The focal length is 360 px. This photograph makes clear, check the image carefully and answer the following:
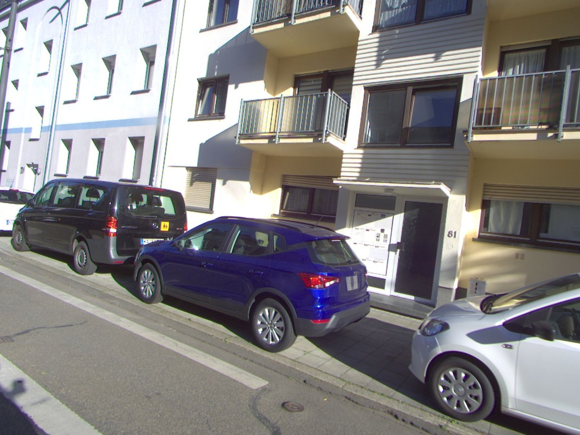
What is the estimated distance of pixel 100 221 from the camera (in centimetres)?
692

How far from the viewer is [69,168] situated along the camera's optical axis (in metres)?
15.5

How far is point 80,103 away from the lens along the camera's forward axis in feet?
50.5

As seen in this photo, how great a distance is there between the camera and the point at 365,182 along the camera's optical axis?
713 centimetres

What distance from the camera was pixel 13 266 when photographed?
775 cm

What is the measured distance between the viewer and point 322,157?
9.40m

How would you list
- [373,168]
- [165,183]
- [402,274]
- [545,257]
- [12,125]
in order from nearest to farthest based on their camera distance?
1. [545,257]
2. [373,168]
3. [402,274]
4. [165,183]
5. [12,125]

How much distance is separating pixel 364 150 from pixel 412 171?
1225 mm

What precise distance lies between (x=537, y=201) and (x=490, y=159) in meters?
1.17

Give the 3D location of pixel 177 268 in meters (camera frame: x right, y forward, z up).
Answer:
(-1.69, 5.44, -0.74)

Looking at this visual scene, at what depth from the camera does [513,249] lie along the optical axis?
6.75m

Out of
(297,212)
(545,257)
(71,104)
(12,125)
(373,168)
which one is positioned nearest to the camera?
(545,257)

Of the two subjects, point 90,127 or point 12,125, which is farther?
point 12,125

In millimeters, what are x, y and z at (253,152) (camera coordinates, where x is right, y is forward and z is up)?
(-998, 10008, 1737)

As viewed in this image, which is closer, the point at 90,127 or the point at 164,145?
the point at 164,145

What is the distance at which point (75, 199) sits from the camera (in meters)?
7.78

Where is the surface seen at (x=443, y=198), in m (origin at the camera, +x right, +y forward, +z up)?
(3.16, 7.22, 0.37)

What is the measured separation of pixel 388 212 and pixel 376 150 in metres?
1.38

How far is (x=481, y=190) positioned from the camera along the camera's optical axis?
717cm

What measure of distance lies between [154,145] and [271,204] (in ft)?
16.1

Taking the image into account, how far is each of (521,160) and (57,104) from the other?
1779 centimetres

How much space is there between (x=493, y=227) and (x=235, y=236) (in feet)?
17.6
